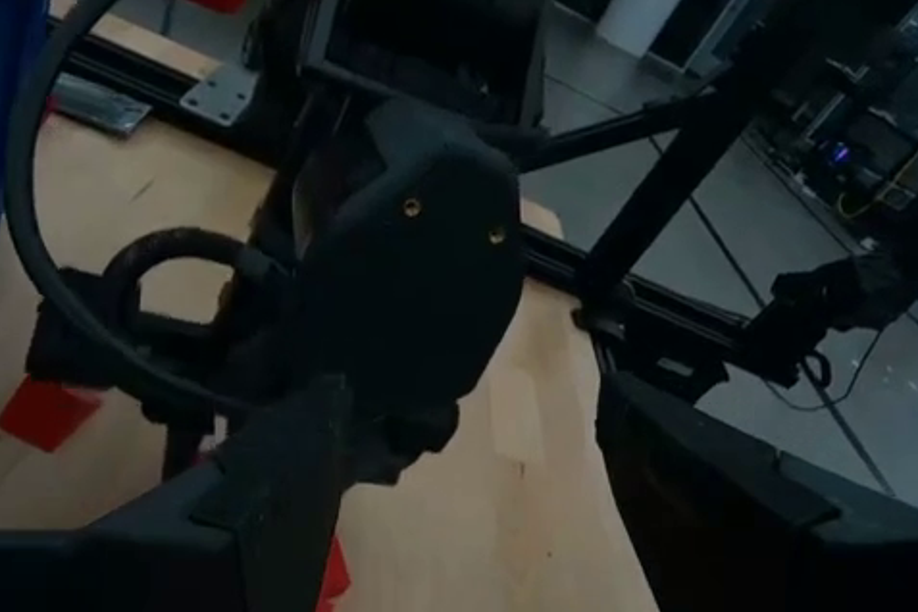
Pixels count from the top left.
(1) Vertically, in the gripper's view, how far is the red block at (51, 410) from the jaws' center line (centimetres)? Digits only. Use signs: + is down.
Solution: +10.2
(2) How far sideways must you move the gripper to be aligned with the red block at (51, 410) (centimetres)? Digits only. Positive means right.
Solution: -19.2
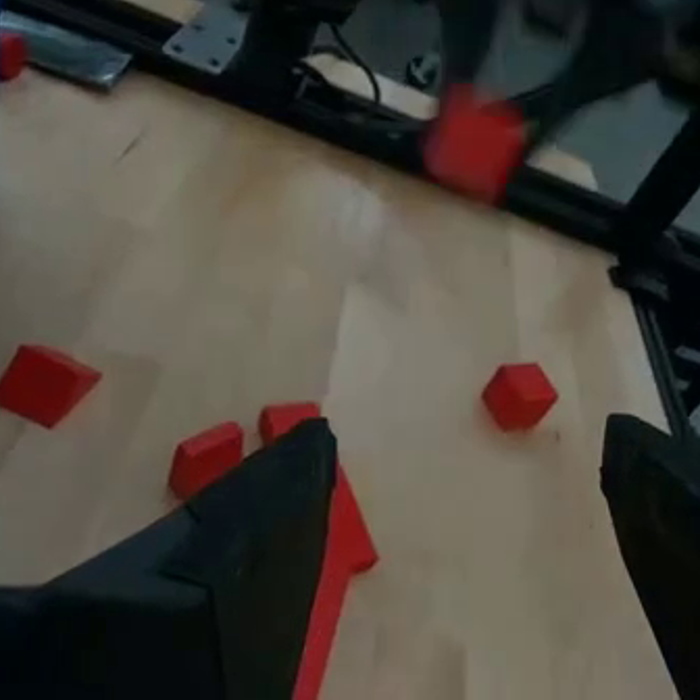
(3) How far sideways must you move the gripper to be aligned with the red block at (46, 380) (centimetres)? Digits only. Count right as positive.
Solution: -17.7
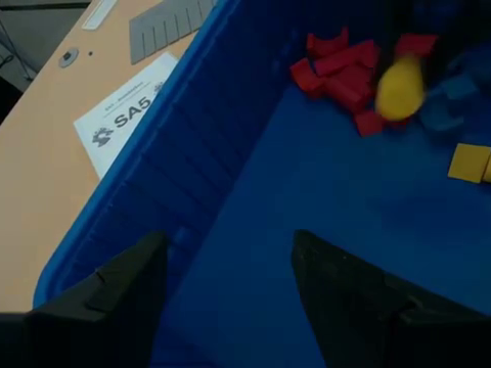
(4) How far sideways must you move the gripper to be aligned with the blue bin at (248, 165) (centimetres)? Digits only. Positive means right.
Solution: +5.6
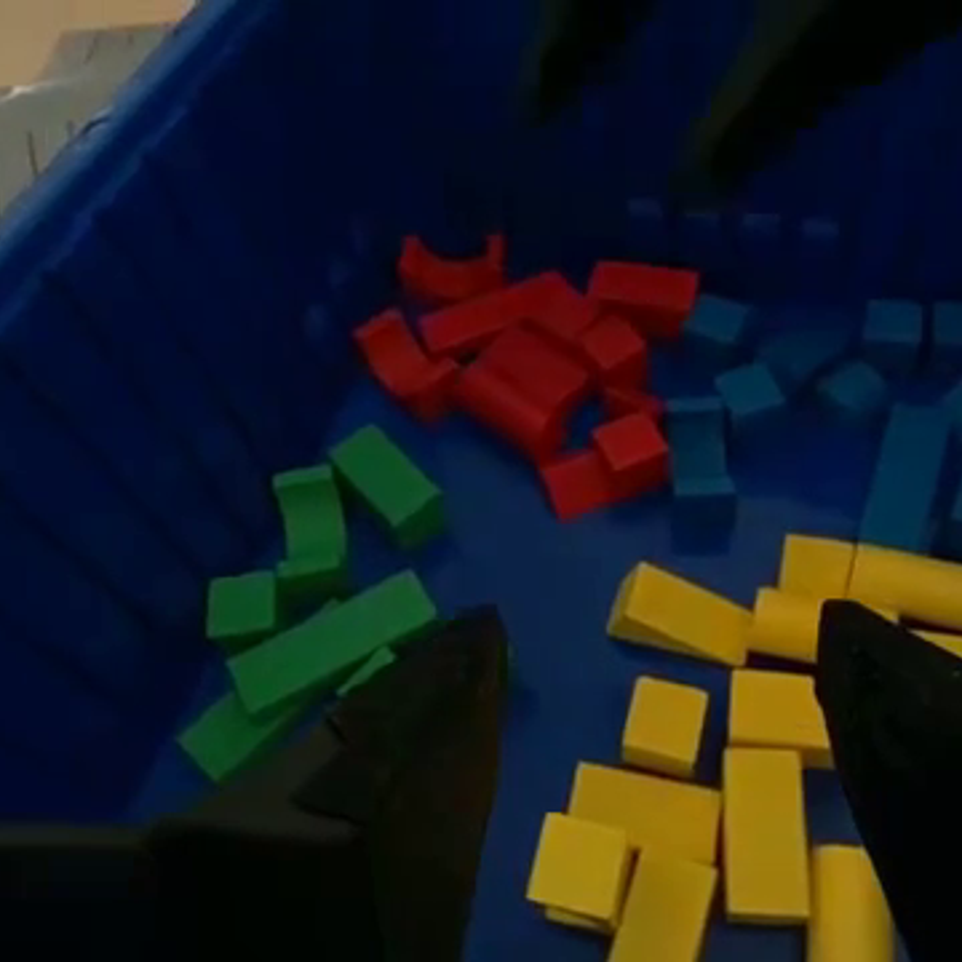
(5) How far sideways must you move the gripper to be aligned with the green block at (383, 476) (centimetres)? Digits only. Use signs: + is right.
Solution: -11.3
